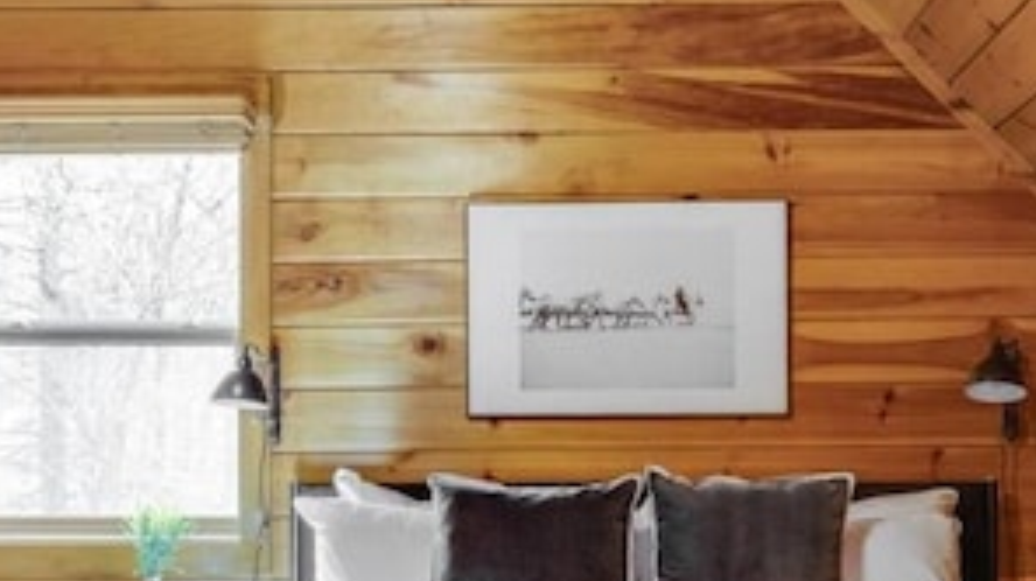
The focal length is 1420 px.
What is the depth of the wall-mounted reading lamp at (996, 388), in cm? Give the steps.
Edges: (1006, 336), (1006, 440)
True size: about 25.1 cm
Size in the image = 440 - 336 = 104 px
Depth = focal length * true size / size in the image = 1420 * 25.1 / 104 = 342.7 cm
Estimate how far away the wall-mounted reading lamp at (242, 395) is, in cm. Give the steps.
Edges: (271, 345), (271, 444)
True size: about 24.4 cm
Size in the image = 444 - 345 = 99 px
Depth = focal length * true size / size in the image = 1420 * 24.4 / 99 = 350.0 cm
